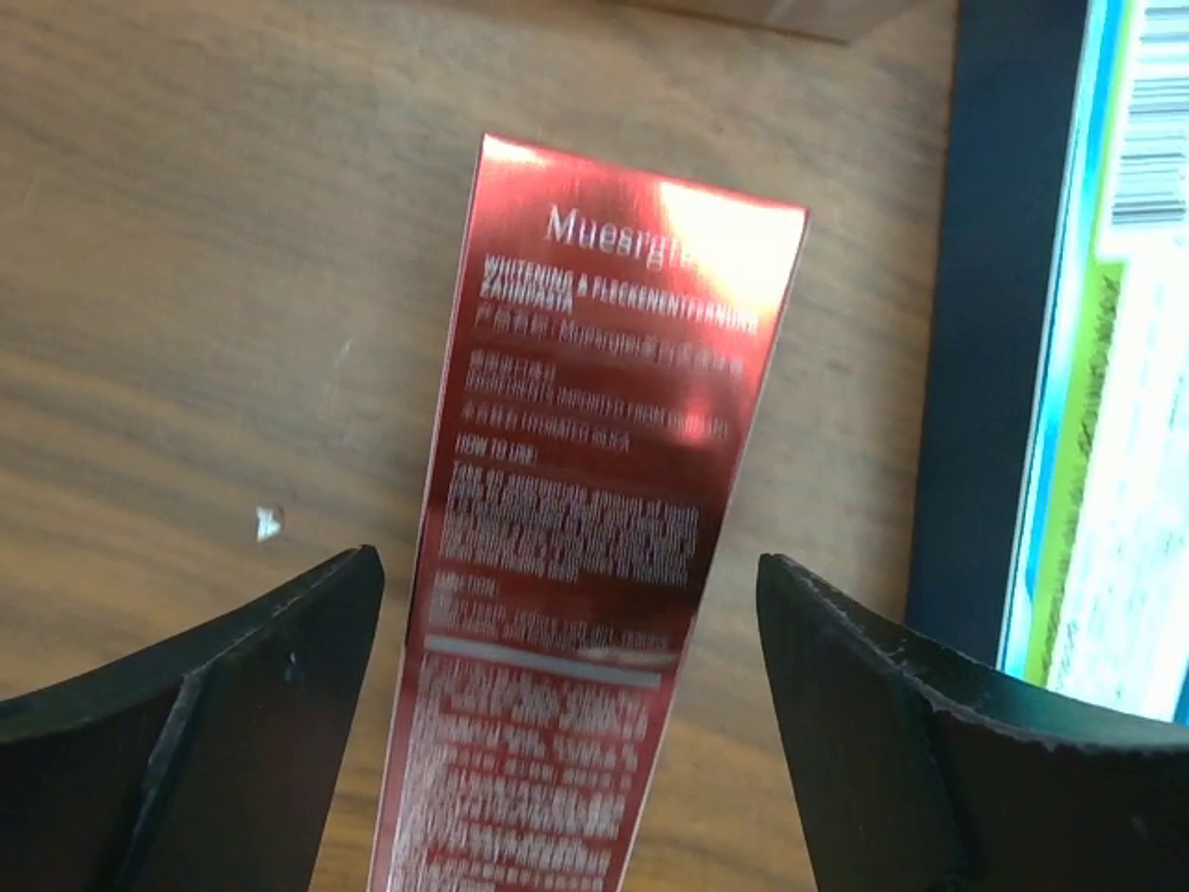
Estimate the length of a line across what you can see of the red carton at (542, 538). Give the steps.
True size ≈ 5.4 cm
Opposite edges: (422, 510), (706, 577)
Size in the image = √((706 − 422)² + (577 − 510)²) = 292 px
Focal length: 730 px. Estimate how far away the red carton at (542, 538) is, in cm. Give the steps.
Distance from the camera = focal length × true size ÷ size in the image = 730 × 5.4 ÷ 292 = 13.5 cm
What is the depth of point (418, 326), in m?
0.163
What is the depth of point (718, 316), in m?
0.124
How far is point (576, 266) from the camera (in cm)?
12.0
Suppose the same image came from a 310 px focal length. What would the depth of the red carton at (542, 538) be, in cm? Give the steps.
Distance from the camera = focal length × true size ÷ size in the image = 310 × 5.4 ÷ 292 = 5.7 cm
